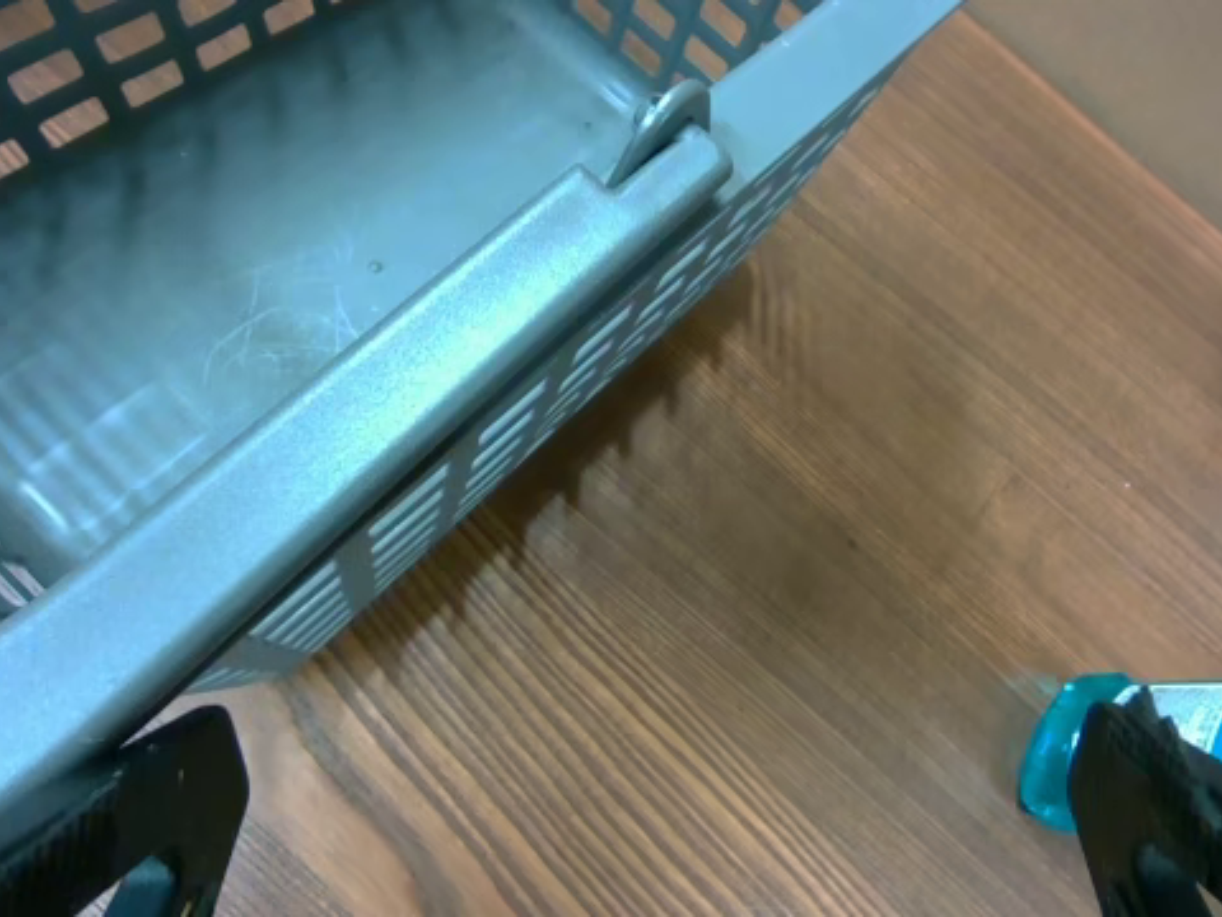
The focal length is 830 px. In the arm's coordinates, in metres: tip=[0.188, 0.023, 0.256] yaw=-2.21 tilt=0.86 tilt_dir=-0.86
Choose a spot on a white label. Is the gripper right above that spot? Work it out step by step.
White label: pixel (1195, 704)
Going straight down, the gripper lands at: (494, 779)
Offset right in the picture ≈ 0.271 m
Offset up in the picture ≈ 0.029 m
Picture right, in the arm's axes = (cos(yaw), sin(yaw)) = (cos(-2.21), sin(-2.21)) = (-0.597, -0.803)
Picture up, in the arm's axes = (-sin(yaw), cos(yaw)) = (0.803, -0.597)
Move = offset right * picture right + offset up * picture up = 0.271 * (-0.597, -0.803) + 0.029 * (0.803, -0.597) = (-0.139, -0.235) m
Goal = tip + move = (0.188, 0.023) + (-0.139, -0.235) = (0.049, -0.212) m
Distance to move = sqrt((-0.139)^2 + (-0.235)^2) = 0.273 m
Lined up (within 0.02 m)? 0.273 >= 0.02, so no
